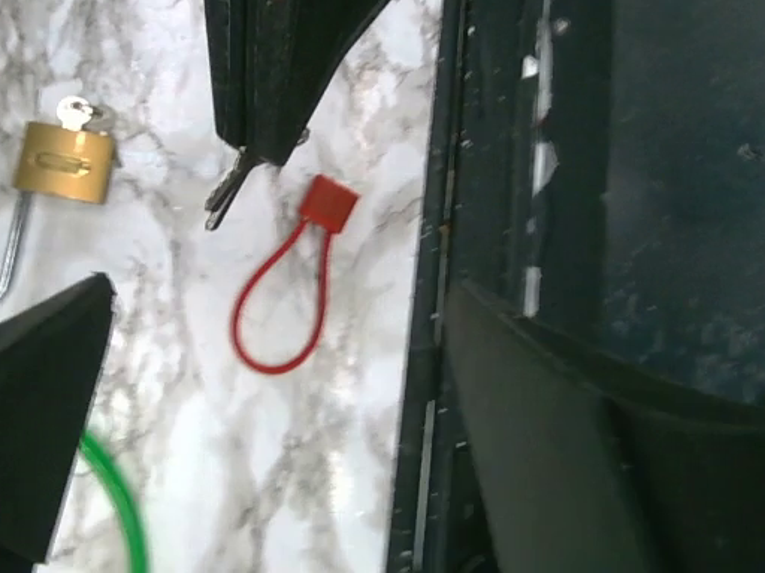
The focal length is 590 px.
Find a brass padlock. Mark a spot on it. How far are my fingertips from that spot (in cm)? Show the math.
Where the fingertips would meet: pixel (279, 295), depth ≈ 14.9 cm
Brass padlock: pixel (66, 161), depth ≈ 37.5 cm
Ahead = object depth - fingertip depth = 37.5 - 14.9 = 22.6 cm
Right of the fingertips ≈ -14.7 cm
Down from the fingertips ≈ -5.8 cm
Distance = sqrt(ahead^2 + right^2 + down^2) = sqrt(22.6^2 + (-14.7)^2 + (-5.8)^2) = 27.6 cm
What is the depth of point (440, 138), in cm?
44.0
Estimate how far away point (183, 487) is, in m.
0.388
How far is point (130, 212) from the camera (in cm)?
39.6
